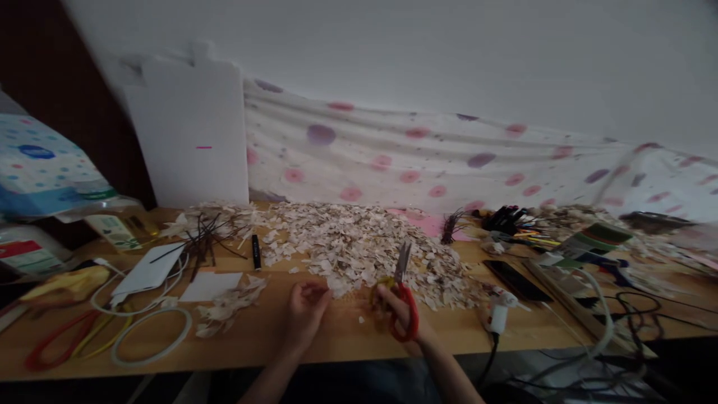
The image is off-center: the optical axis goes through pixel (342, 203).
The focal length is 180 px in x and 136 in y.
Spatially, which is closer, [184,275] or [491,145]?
[184,275]

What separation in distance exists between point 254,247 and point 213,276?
112mm

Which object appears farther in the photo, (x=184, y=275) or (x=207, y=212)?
(x=207, y=212)

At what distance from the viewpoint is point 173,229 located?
473mm

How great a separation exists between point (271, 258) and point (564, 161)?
48.01 inches

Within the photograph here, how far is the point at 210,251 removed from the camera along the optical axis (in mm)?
465

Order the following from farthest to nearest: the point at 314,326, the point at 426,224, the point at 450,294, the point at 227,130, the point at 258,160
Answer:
the point at 426,224 > the point at 258,160 > the point at 227,130 > the point at 450,294 > the point at 314,326

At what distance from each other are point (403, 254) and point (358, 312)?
0.626 ft

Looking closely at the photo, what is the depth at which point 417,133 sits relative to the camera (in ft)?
1.97

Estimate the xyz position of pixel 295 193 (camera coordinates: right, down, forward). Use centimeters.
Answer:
(-19.5, -5.3, 72.9)

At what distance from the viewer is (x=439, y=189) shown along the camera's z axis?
787 millimetres

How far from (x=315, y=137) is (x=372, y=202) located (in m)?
0.42

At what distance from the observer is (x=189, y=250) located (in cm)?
44.1

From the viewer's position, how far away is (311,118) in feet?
1.77

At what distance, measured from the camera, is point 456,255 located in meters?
0.57

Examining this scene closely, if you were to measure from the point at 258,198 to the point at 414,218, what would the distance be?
0.67 m

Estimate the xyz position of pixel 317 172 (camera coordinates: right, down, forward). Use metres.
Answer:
(-0.095, -0.153, 0.671)

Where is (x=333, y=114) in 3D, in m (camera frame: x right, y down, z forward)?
(-0.029, -0.352, 0.532)

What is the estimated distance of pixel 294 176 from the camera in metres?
0.67

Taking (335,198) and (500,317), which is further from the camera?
(335,198)

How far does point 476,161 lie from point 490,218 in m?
0.35

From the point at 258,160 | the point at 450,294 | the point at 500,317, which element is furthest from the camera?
the point at 258,160

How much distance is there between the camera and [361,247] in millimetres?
517
